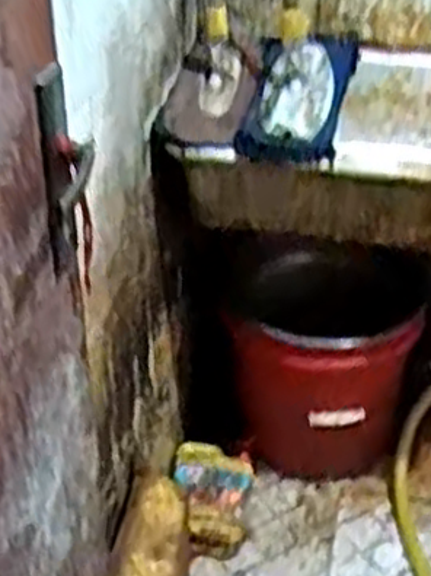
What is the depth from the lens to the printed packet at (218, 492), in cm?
182.9
